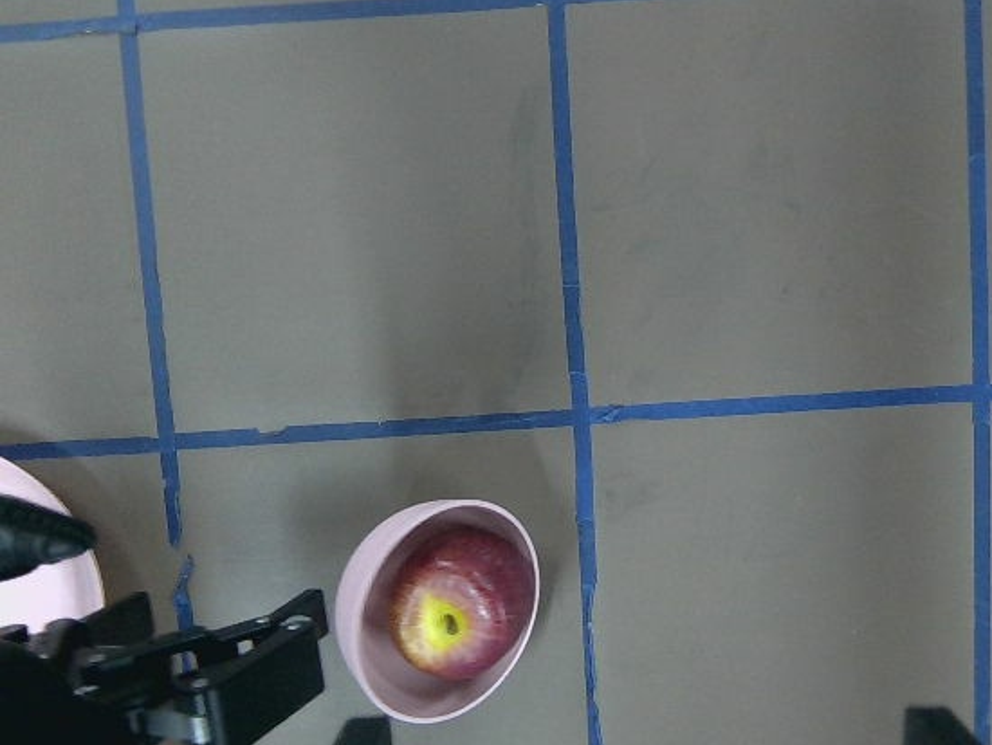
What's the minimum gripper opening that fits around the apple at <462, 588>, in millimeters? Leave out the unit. 86
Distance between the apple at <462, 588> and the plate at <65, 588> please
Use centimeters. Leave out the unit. 24.3
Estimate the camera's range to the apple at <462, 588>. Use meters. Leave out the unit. 0.467
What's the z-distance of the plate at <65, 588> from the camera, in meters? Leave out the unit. 0.497
